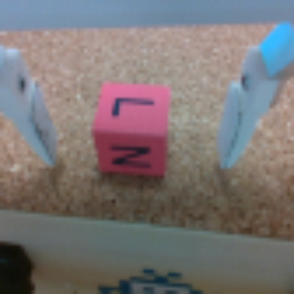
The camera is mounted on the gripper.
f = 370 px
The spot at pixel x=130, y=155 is 1.8 cm above the tabletop.
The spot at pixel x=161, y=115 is 3.5 cm above the tabletop.
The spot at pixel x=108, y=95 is 3.5 cm above the tabletop.
